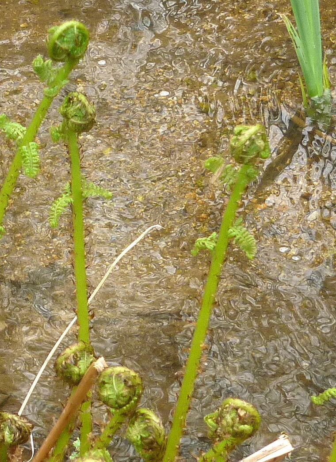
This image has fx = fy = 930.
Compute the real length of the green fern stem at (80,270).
255 mm

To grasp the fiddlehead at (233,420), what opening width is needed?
38 mm

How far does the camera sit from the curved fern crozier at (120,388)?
676 mm

